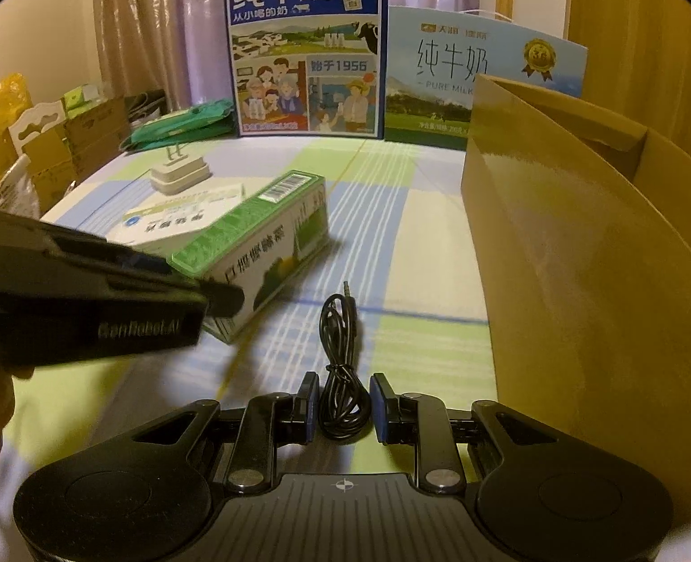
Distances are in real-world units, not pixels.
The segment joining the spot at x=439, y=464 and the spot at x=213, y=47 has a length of 162 cm.
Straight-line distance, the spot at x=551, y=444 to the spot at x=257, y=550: 6 cm.
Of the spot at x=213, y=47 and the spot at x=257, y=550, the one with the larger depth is the spot at x=213, y=47.
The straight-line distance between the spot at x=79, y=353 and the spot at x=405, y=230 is 25 cm.
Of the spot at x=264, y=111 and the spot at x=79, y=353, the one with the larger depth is the spot at x=264, y=111.
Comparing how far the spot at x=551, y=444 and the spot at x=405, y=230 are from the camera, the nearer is the spot at x=551, y=444.
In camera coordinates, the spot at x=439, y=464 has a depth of 6 cm.
